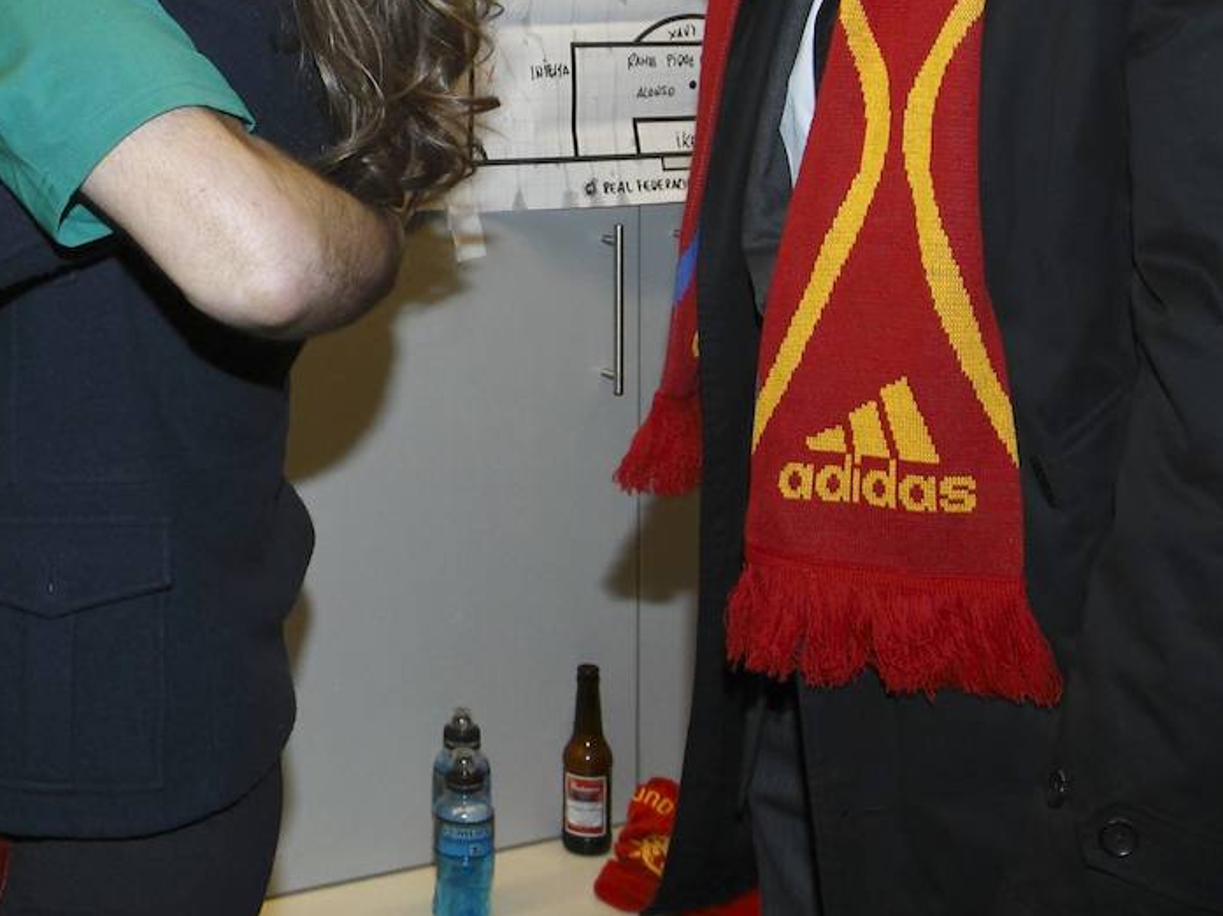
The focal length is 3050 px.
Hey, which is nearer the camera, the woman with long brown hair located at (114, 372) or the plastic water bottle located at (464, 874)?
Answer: The woman with long brown hair, I think.
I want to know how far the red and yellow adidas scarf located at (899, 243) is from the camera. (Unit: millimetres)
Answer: Roughly 2066mm.
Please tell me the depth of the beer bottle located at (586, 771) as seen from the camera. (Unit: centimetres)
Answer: Maybe 318.4cm.
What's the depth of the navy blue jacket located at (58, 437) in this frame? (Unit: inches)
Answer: Its depth is about 82.4in.
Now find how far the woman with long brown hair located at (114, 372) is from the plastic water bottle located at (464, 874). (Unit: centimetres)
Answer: approx 107.6cm
